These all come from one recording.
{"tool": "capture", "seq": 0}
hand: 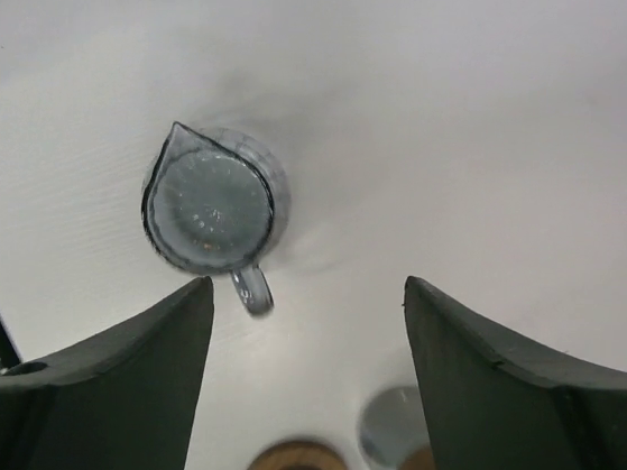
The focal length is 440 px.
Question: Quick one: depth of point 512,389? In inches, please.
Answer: 2.8

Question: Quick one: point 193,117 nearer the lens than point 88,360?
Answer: No

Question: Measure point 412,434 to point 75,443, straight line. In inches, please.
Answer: 12.8

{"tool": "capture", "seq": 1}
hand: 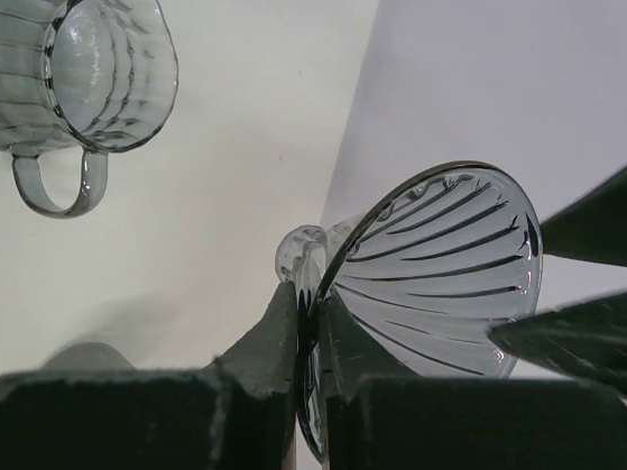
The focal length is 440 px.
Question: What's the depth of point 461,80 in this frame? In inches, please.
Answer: 25.2

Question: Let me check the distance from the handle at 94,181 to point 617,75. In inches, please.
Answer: 24.7

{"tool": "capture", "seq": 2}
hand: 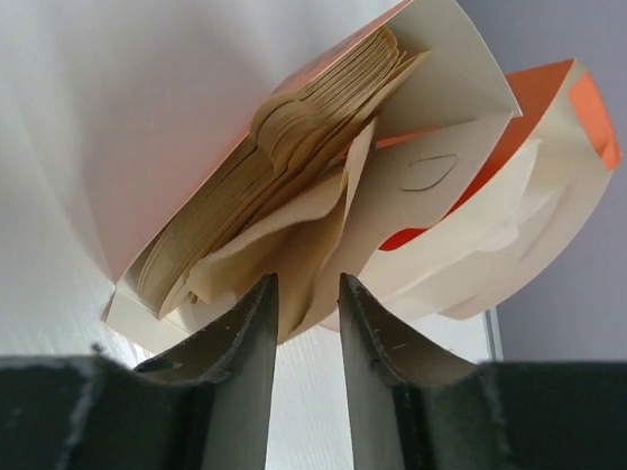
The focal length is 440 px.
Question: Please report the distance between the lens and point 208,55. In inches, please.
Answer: 8.7

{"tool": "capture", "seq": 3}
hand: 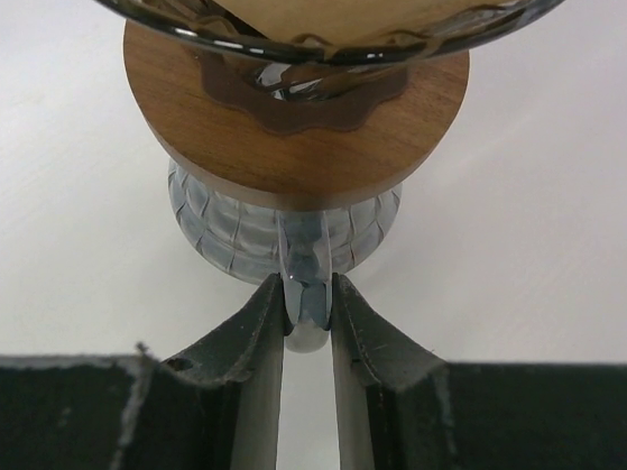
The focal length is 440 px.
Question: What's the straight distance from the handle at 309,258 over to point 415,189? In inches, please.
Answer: 4.7

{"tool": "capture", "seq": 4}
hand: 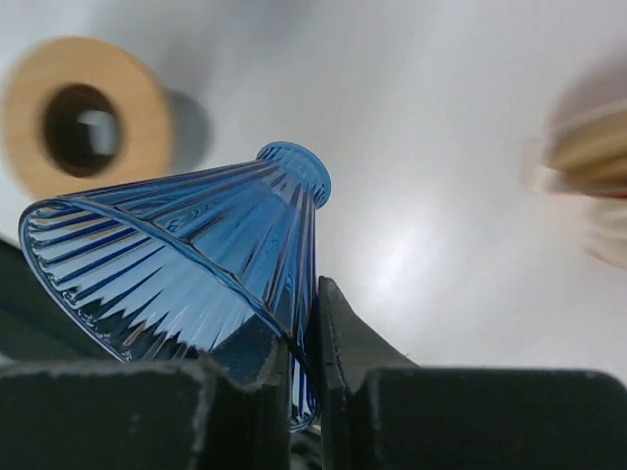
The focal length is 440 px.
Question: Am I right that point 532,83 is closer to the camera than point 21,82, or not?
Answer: No

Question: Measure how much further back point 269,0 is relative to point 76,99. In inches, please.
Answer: 3.9

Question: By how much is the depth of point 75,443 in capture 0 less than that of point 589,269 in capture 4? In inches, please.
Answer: 13.9

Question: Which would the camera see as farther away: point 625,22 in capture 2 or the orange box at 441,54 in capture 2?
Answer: point 625,22 in capture 2

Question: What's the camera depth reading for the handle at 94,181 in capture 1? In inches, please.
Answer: 9.1

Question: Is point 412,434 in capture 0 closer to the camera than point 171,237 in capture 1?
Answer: Yes

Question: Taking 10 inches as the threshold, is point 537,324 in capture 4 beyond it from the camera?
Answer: Yes

